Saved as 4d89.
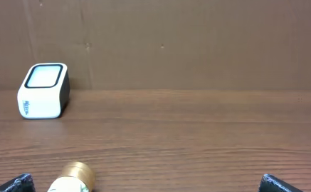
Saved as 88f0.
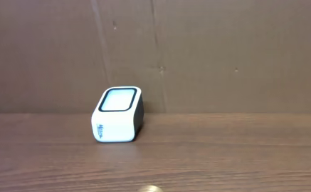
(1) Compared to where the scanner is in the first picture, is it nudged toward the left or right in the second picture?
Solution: right
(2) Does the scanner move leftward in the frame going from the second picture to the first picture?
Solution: yes
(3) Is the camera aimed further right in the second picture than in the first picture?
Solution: no
